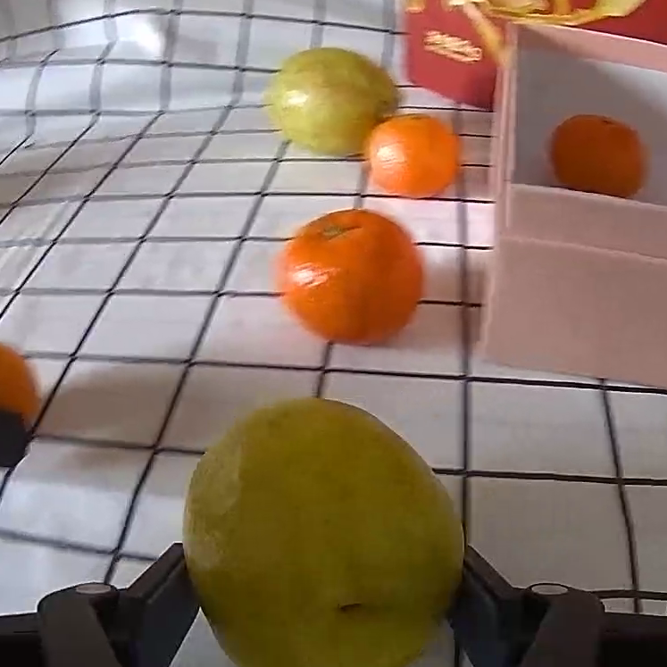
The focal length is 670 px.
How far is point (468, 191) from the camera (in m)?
0.30
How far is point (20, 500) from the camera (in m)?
0.19
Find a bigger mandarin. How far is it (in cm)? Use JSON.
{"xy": [596, 154], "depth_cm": 26.5}
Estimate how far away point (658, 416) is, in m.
0.20
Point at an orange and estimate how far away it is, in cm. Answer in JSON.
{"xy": [347, 275], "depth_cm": 20.5}
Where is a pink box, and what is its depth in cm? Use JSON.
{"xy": [665, 287], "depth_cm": 17.9}
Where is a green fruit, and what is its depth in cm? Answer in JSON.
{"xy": [322, 541], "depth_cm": 9.9}
